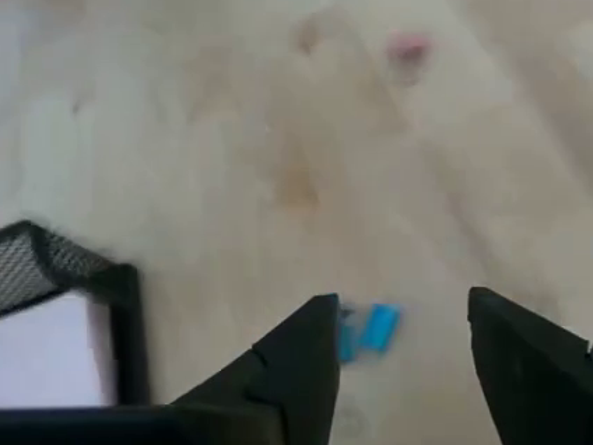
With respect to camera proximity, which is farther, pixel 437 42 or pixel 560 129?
pixel 437 42

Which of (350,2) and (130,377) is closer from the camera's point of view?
(130,377)

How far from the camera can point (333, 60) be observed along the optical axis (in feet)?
0.714

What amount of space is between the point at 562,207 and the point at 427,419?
3.51 inches

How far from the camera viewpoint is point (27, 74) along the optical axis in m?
0.290

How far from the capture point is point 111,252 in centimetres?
21.5

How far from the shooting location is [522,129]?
0.561ft

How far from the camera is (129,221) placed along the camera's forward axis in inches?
8.61

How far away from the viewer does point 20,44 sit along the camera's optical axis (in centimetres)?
30.6

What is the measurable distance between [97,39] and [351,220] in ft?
0.665

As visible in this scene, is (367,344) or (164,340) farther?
(164,340)

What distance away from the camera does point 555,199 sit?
0.156 m

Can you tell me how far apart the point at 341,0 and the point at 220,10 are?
7.1 cm

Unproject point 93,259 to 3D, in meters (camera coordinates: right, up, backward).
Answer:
(-0.080, -0.015, -0.192)

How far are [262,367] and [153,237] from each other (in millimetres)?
153

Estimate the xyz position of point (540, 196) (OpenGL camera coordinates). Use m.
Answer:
(0.091, 0.010, -0.158)

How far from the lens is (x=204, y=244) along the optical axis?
200 mm
